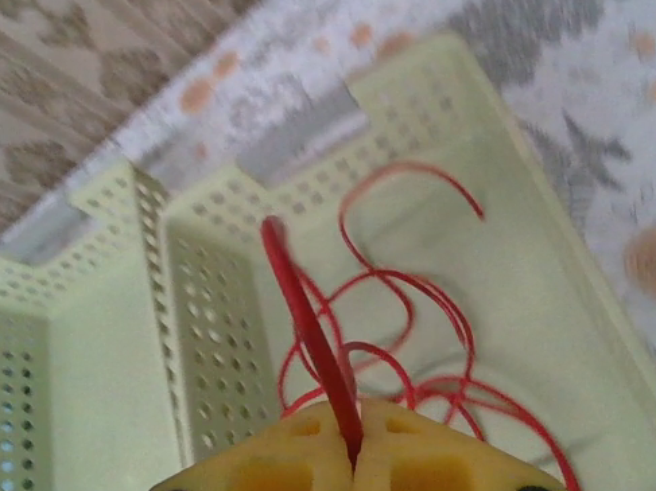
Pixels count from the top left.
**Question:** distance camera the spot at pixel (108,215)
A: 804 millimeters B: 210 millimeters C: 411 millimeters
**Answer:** C

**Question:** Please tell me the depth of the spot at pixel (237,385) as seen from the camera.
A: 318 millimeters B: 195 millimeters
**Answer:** A

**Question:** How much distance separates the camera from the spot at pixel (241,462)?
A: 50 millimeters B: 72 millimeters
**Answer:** B

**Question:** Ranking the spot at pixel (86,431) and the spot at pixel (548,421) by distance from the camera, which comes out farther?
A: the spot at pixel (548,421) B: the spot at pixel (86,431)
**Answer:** B

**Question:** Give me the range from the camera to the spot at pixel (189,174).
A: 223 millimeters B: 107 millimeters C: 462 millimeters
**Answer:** C

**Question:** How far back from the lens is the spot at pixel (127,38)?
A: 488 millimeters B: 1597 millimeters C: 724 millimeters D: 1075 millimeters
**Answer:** A

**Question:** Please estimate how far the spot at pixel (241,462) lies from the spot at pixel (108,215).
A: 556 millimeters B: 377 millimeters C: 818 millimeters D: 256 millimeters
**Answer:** B

